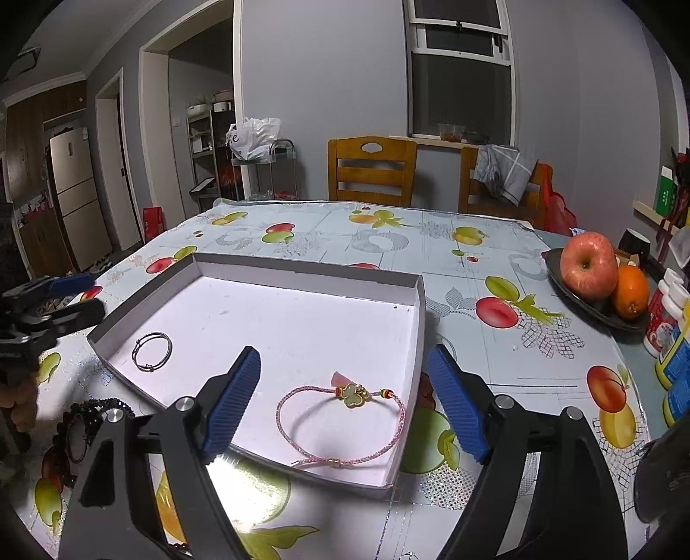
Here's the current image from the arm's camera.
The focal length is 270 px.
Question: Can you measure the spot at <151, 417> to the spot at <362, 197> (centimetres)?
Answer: 121.8 centimetres

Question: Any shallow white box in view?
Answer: yes

